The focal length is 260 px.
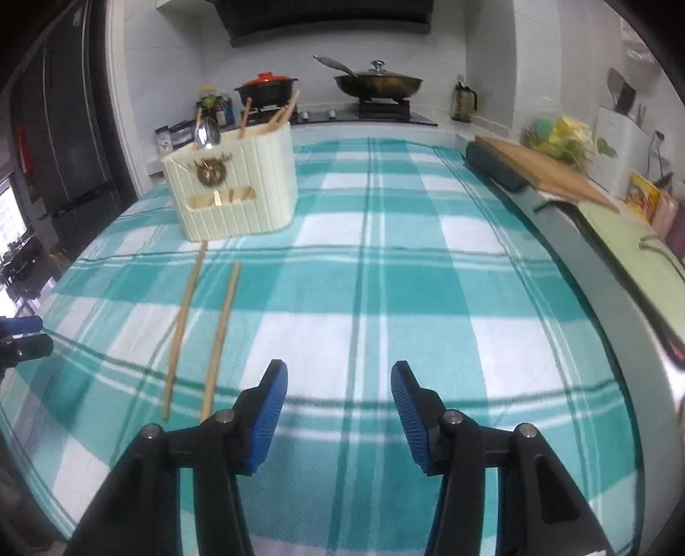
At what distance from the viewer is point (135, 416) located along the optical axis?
0.145m

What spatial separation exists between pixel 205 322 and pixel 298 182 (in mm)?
319

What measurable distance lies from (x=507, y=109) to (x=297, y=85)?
2.944 feet

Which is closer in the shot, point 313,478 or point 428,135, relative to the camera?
point 313,478

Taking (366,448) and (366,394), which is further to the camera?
(366,394)

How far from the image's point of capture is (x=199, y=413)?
0.153 m

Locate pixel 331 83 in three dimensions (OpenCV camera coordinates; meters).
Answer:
(-0.029, -0.963, 0.904)

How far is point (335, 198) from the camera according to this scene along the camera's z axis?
0.372 m

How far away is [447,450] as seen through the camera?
0.214 ft

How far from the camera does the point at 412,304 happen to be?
0.217 m

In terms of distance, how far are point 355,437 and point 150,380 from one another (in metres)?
0.169

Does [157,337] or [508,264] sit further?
[508,264]

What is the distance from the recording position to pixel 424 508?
106 mm

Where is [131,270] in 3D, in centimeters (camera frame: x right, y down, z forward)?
(-29.0, -3.6, 28.5)

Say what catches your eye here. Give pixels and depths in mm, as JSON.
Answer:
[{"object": "teal checked tablecloth", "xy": [407, 278], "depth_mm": 240}, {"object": "cream ribbed utensil holder", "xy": [235, 188], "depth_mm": 267}, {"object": "metal spoon", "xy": [206, 133], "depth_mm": 300}, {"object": "wooden cutting board", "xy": [544, 169], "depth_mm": 301}, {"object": "wok", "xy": [377, 84], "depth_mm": 623}, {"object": "red-lidded pot", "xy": [266, 87], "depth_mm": 680}]

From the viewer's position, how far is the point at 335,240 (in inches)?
11.44

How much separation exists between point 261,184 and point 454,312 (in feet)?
0.775

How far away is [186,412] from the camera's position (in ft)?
0.501
